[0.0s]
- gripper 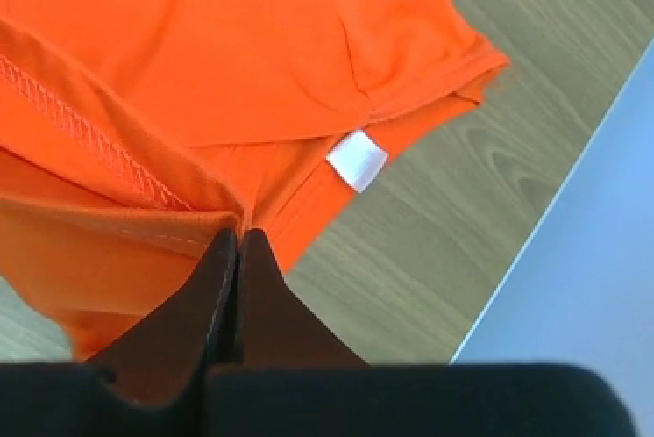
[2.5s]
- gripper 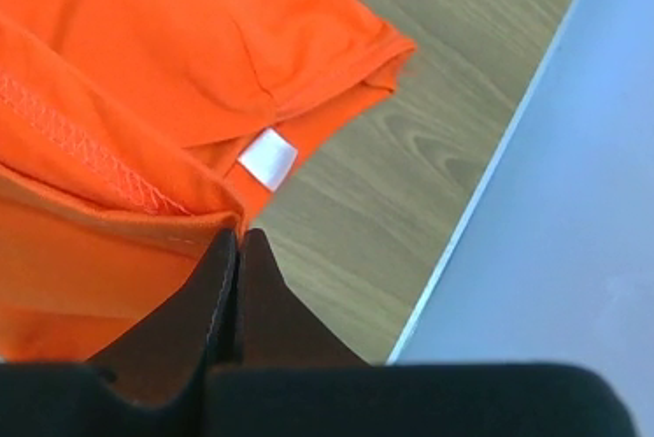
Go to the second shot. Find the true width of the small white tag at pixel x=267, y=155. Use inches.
about 1.0 inches

